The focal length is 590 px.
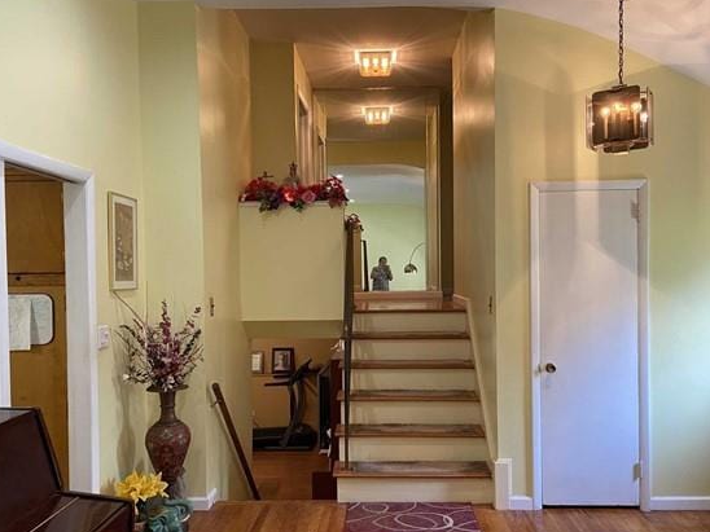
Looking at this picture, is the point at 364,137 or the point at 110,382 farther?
the point at 364,137

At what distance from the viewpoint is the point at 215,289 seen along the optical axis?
395 cm

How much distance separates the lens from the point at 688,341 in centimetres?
365

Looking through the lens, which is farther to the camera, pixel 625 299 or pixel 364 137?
pixel 364 137

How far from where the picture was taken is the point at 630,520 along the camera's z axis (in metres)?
3.48

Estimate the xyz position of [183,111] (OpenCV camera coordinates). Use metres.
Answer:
(-1.05, -0.94, 3.65)

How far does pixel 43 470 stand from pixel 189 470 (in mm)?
1903

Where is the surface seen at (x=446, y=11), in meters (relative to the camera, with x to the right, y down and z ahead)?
(0.74, -2.06, 4.84)

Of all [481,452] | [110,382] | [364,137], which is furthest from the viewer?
[364,137]

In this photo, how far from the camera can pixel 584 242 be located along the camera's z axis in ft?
12.0

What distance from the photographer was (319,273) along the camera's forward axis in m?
4.69

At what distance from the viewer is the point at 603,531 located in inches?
131

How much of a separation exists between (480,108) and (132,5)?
236 centimetres

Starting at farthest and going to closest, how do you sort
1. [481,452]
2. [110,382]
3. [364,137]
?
[364,137] > [481,452] > [110,382]

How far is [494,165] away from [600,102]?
764 millimetres

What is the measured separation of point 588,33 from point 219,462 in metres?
3.68

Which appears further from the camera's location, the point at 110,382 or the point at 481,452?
the point at 481,452

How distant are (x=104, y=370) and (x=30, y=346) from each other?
405 mm

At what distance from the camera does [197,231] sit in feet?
12.0

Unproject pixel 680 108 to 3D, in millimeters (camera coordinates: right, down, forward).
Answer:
(2006, -972, 3659)

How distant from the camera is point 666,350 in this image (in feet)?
12.0

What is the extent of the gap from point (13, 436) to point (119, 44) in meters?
2.41

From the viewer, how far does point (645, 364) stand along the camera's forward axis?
364cm
